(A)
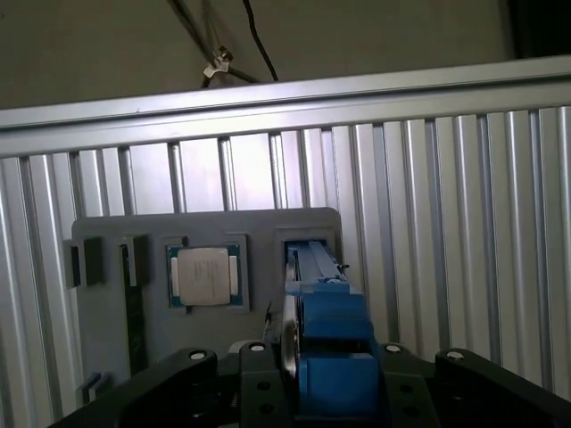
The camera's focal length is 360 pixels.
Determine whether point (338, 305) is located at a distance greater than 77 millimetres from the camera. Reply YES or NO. YES
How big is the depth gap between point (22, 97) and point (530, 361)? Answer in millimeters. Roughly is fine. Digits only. 807
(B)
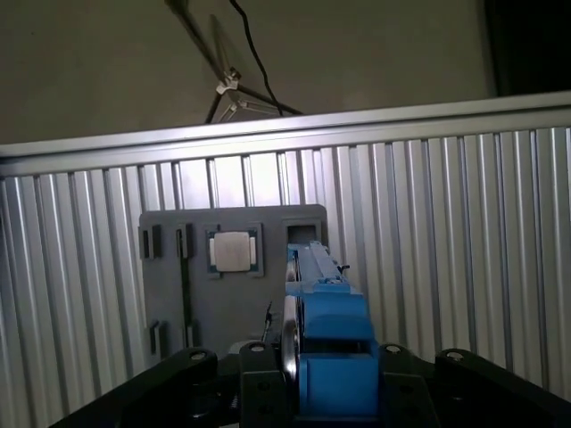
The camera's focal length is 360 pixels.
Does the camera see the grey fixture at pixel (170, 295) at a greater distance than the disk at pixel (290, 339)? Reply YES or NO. YES
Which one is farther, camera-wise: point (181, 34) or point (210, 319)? point (181, 34)
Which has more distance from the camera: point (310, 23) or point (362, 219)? point (310, 23)
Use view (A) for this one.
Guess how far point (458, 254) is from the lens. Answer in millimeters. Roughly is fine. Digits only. 274
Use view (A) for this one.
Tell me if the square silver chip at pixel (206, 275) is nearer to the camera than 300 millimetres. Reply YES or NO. YES
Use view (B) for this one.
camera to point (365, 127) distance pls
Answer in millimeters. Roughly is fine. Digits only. 390
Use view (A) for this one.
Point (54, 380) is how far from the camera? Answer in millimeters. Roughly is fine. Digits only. 278
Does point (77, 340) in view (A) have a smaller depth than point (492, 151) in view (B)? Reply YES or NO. YES
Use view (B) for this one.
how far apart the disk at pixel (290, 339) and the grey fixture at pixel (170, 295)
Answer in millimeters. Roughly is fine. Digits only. 301
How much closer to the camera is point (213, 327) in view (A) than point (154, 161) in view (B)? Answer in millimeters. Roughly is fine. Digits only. 121
